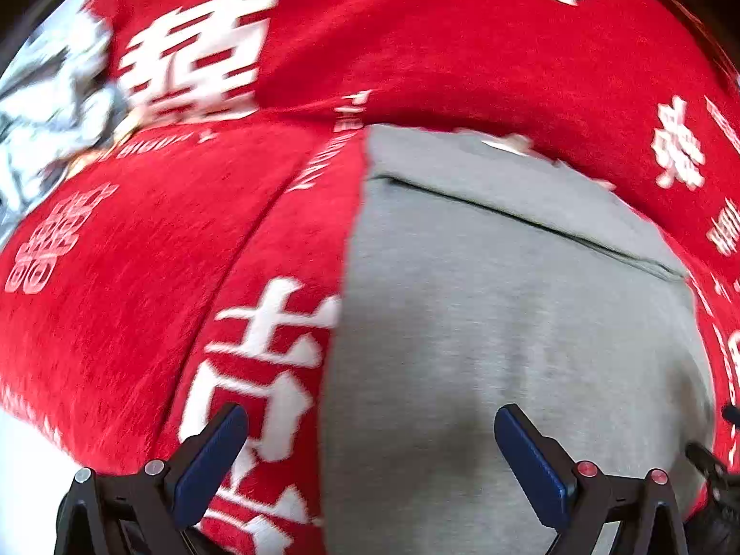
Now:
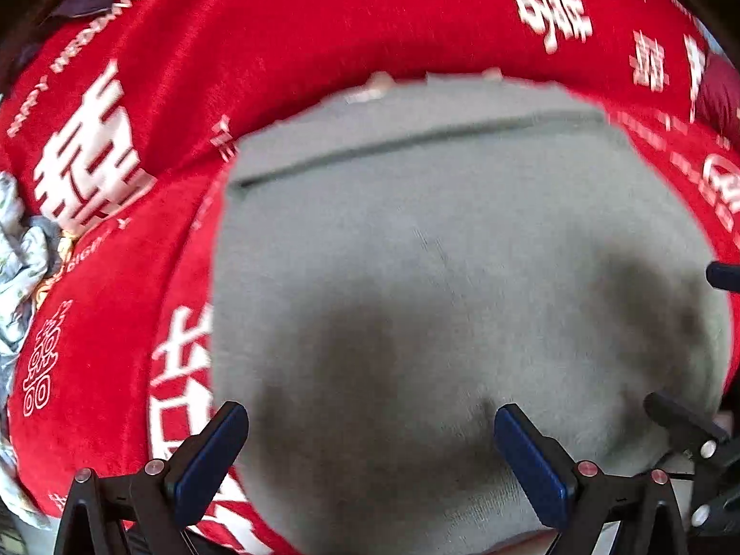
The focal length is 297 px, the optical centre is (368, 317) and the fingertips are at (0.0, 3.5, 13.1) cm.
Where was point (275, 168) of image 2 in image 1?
[430, 184]
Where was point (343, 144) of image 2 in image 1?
[497, 198]
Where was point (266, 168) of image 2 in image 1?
[421, 182]
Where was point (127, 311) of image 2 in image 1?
[192, 241]
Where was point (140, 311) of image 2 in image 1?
[209, 249]
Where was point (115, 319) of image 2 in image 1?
[173, 242]
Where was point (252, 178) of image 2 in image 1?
[407, 181]
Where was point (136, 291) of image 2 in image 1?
[209, 223]
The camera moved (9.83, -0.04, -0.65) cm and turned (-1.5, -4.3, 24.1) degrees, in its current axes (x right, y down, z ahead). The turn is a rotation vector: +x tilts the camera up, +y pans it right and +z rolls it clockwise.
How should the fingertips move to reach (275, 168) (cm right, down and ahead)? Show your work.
Match in image 1: (430, 184)
Lens distortion: too large to triangulate
Depth by eye ~ 22.4 cm
Right of the camera ~ -8.0 cm
Down from the camera ~ -12.9 cm
Offset = (right, down, depth) - fingertips = (-8.0, -12.9, 22.4) - (0.0, 3.5, 13.1) = (-8.0, -16.4, 9.3) cm
Between the fingers? no
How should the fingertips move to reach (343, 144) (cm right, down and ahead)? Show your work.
Match in image 1: (497, 198)
Lens distortion: too large to triangulate
Depth by eye ~ 21.9 cm
Right of the camera ~ -2.1 cm
Down from the camera ~ -14.6 cm
Offset = (right, down, depth) - fingertips = (-2.1, -14.6, 21.9) - (0.0, 3.5, 13.1) = (-2.1, -18.1, 8.8) cm
Between the fingers? no
